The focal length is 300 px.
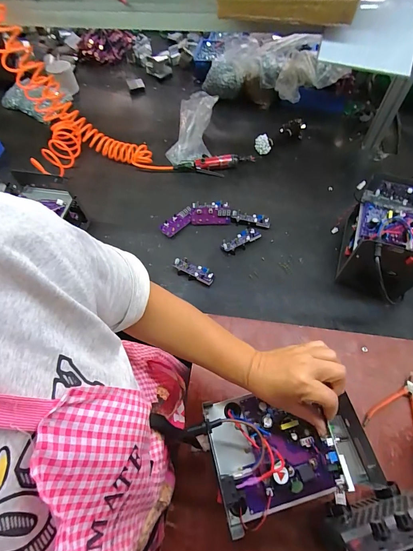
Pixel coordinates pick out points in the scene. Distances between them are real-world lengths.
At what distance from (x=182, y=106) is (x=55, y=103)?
1.308ft

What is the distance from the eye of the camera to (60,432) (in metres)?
0.208

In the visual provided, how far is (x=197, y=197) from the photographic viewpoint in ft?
3.008

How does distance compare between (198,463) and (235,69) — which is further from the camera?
(235,69)

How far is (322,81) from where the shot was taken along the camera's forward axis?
0.996 metres

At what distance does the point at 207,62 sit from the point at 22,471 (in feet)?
4.437

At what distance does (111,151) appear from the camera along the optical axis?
0.973 metres

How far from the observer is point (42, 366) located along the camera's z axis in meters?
0.209

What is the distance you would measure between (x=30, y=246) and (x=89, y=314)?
0.068 meters

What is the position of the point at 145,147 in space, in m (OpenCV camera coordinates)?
(-0.197, -0.411, 0.926)

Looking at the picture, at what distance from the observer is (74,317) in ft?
0.773

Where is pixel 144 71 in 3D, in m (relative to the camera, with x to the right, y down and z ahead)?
(-0.260, -0.858, 1.199)

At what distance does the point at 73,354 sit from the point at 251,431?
314 millimetres

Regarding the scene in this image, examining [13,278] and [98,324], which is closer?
[13,278]

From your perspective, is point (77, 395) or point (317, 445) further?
point (317, 445)

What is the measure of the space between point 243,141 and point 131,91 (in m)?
0.541

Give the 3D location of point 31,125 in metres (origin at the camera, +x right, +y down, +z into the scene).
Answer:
(-0.664, -0.572, 1.094)

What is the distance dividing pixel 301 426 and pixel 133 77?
4.446 feet

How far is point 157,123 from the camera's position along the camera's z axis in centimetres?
109.8

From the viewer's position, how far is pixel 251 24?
2.224 ft

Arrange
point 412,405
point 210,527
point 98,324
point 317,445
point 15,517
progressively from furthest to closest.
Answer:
point 412,405, point 210,527, point 317,445, point 98,324, point 15,517

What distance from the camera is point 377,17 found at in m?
0.739

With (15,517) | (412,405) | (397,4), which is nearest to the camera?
(15,517)
